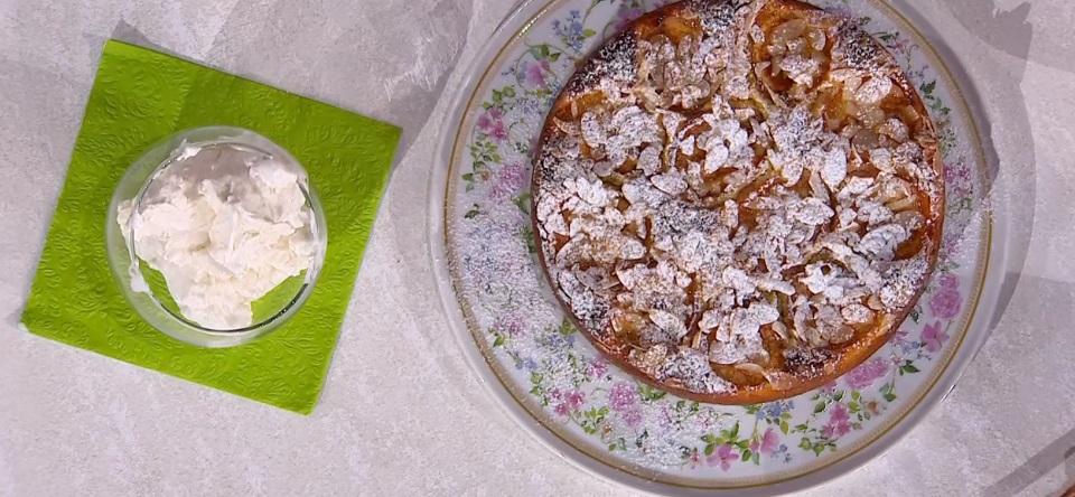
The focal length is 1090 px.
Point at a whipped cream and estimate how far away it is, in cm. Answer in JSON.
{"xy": [222, 232], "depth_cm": 53.5}
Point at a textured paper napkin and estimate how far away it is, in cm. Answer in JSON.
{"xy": [156, 114], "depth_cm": 59.6}
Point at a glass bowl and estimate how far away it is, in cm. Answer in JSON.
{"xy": [152, 281], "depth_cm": 56.2}
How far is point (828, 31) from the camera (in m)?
0.534
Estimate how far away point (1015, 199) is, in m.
0.598
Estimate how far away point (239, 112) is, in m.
0.595
